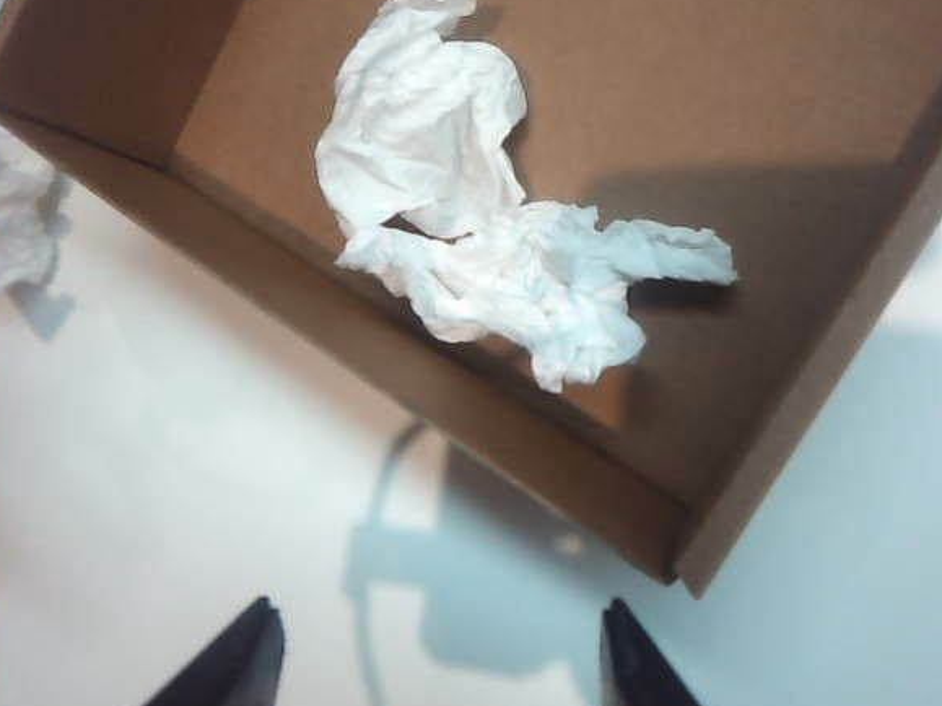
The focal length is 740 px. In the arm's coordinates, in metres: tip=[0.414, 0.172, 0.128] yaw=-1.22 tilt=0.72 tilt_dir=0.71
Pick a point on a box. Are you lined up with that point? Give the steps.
Box: pixel (801, 103)
Where the gripper would land if lowered straight down: (592, 529)
Error right in the picture ≈ 0.050 m
Error up in the picture ≈ 0.102 m
Picture right, in the arm's axes = (cos(yaw), sin(yaw)) = (cos(-1.22), sin(-1.22)) = (0.344, -0.939)
Picture up, in the arm's axes = (-sin(yaw), cos(yaw)) = (0.939, 0.344)
Move = error right × picture right + error up × picture up = 0.050 × (0.344, -0.939) + 0.102 × (0.939, 0.344) = (0.113, -0.012) m
Goal = tip + move = (0.414, 0.172) + (0.113, -0.012) = (0.527, 0.160) m
Distance to move = √(0.113² + (-0.012)²) = 0.114 m
Lined up (within 0.02 m)? 0.114 ≥ 0.02, so no
